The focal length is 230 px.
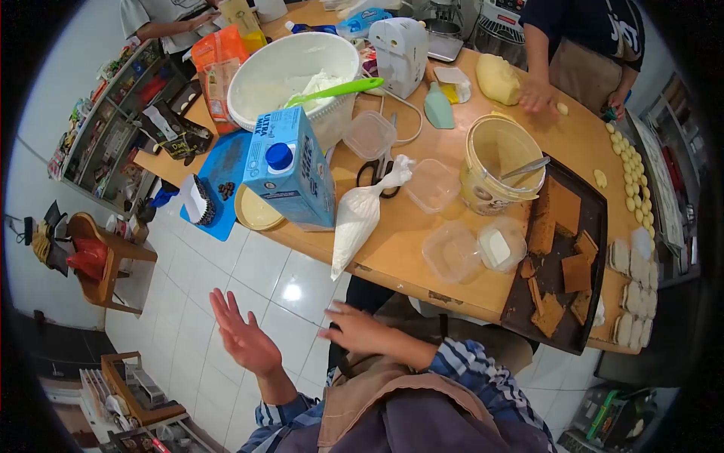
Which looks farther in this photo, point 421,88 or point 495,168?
point 421,88

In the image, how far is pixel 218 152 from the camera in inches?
18.63

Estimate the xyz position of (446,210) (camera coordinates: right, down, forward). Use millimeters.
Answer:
(141, -29, 372)

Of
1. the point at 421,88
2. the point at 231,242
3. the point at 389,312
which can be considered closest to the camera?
the point at 421,88

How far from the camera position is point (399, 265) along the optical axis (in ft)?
1.19

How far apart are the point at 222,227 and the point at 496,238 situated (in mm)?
510

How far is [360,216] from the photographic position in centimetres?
32.6

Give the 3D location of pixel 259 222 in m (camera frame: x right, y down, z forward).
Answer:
(-0.194, -0.010, 0.410)

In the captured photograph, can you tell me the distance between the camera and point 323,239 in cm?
39.7

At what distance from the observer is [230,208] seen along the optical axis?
1.365 feet

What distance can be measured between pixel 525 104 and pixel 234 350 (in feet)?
2.21

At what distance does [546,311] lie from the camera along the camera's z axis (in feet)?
0.93

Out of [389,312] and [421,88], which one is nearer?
[421,88]

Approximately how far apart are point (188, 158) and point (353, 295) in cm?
60.7

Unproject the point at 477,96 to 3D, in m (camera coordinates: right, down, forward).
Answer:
(0.274, -0.314, 0.438)

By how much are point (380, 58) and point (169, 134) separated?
0.54m

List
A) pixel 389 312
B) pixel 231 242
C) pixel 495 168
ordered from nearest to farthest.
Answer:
pixel 495 168 → pixel 389 312 → pixel 231 242

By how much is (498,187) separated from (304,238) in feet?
1.04

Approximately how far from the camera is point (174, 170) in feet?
1.62

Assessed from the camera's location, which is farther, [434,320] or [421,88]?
[434,320]

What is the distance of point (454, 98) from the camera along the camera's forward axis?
1.419 ft

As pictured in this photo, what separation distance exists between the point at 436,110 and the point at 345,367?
577 mm

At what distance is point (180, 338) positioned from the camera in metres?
1.01
